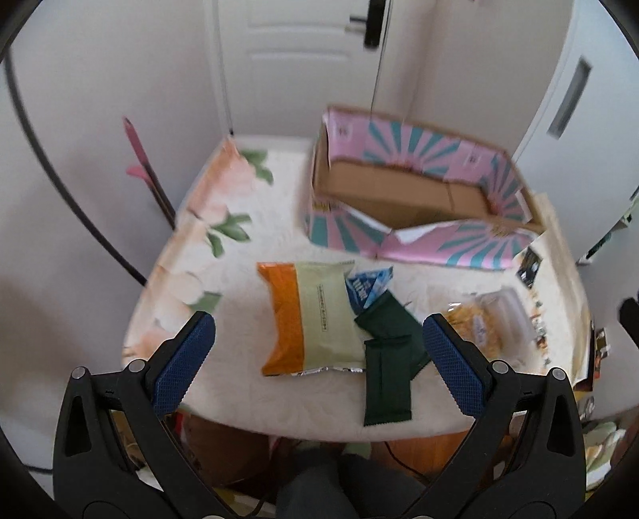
What depth would a depth sensor at the camera report for point (429,141) in centimeters?
About 33.0 centimetres.
What depth would a depth sensor at the camera report for point (451,137) in centimeters?
About 31.4 centimetres.
What depth would a depth sensor at the camera report for point (497,331) in centimeters?
About 23.1 centimetres.
What depth would a depth sensor at the camera report for point (151,322) in centimeters?
About 23.2 centimetres.
What depth would a depth sensor at the camera report for point (351,418) in centimeters?
About 19.8 centimetres.
What depth would a depth sensor at the camera report for point (490,71) in centimeters?
About 37.6 centimetres.
Find out if point (362,49) is farther than 63 centimetres from the camera
Yes.
Kindly provide the distance between point (451,137) and point (429,141). Use centimeters.
About 3.8 centimetres.
